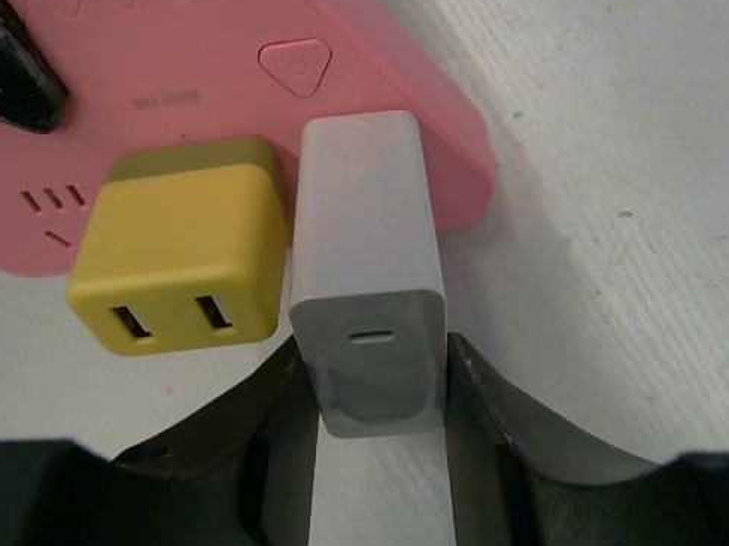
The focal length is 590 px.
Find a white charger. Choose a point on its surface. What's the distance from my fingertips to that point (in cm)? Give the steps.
Where the fingertips would meet: pixel (382, 345), depth: about 14.9 cm
White charger: pixel (367, 311), depth: about 11.0 cm
Ahead = object depth - fingertip depth = 11.0 - 14.9 = -3.9 cm
Right of the fingertips: about -0.2 cm
Down from the fingertips: about -1.1 cm
Straight-line distance = sqrt(ahead^2 + right^2 + down^2) = sqrt((-3.9)^2 + (-0.2)^2 + (-1.1)^2) = 4.1 cm
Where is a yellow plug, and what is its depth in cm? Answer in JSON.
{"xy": [182, 258], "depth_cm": 11.6}
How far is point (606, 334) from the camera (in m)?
0.17
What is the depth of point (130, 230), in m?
0.12
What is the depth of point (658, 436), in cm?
17.1
